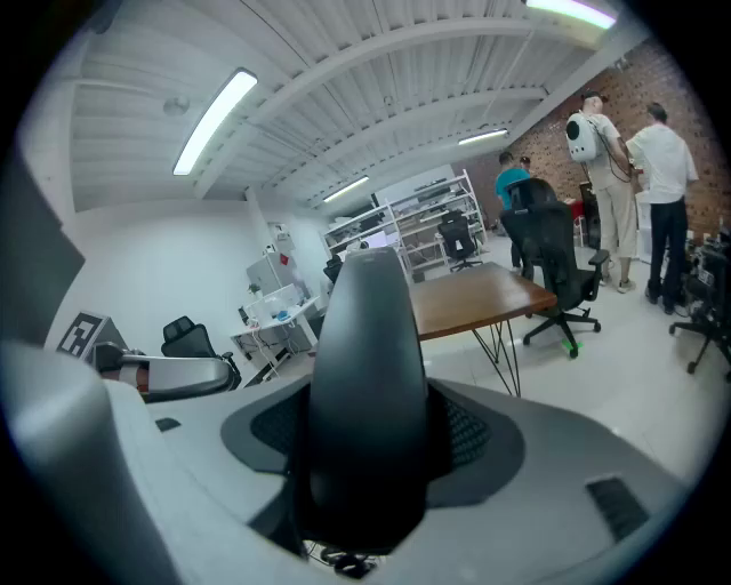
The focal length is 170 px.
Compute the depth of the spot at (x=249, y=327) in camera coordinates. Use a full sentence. The camera sees the spot at (x=249, y=327) at a depth of 1.68 m.
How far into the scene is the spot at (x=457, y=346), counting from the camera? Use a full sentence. Relative to the camera, the spot at (x=457, y=346) sits at a depth of 1.30 m.
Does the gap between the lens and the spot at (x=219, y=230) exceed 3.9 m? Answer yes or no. No.
